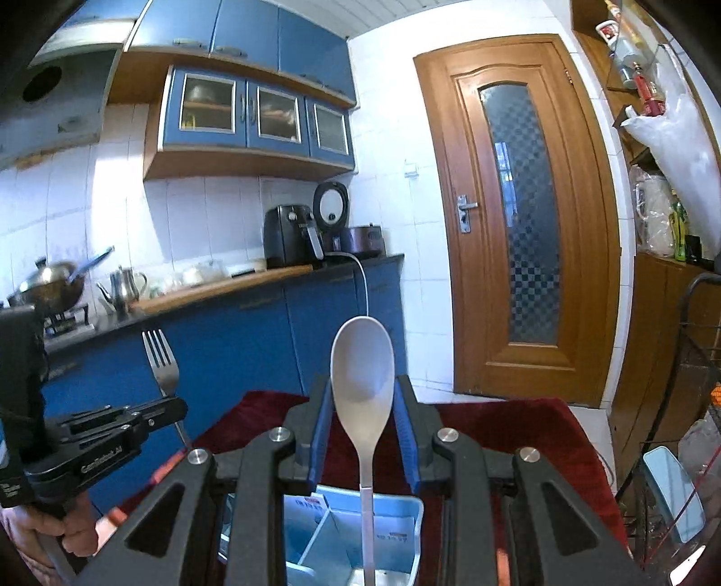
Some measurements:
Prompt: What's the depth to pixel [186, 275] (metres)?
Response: Approximately 0.863 metres

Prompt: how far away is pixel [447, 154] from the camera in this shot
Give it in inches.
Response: Approximately 44.6 inches

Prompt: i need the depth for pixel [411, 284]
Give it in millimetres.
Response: Approximately 1475 millimetres

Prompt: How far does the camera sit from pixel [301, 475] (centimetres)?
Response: Approximately 6.6 centimetres

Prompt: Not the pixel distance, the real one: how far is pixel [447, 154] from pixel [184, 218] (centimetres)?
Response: Approximately 125.3 centimetres

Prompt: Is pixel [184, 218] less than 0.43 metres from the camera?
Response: No

